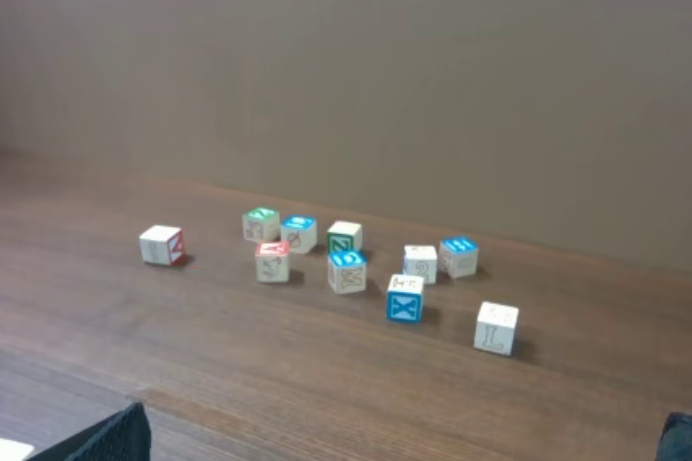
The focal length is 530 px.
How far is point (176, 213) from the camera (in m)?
0.655
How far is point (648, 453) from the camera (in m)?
0.340
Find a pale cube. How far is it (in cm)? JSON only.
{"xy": [273, 252], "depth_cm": 50.7}
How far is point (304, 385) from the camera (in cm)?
38.2
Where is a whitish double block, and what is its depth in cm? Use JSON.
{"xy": [346, 276], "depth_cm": 49.6}
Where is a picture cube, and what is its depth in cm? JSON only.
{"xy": [497, 317], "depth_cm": 42.7}
